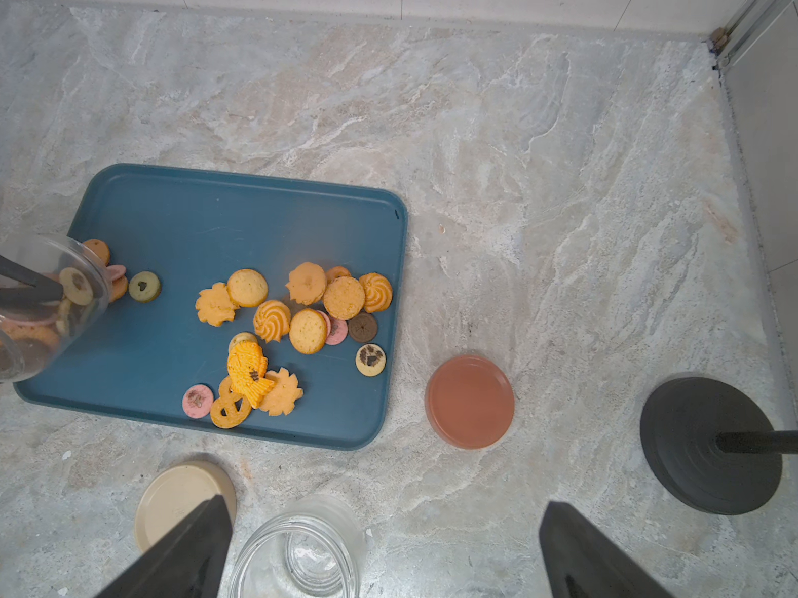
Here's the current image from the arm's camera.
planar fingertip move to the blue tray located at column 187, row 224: 9.1 in left, 0.2 in up.
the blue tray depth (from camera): 15.7 in.
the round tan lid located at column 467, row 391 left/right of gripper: Right.
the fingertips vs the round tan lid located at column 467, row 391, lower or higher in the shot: Lower.
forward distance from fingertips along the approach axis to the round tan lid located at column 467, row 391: 8.0 in.
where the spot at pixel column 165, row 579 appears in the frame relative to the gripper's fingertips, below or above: Below.
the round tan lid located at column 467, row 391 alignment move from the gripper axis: 3.1 in right, 4.4 in down.
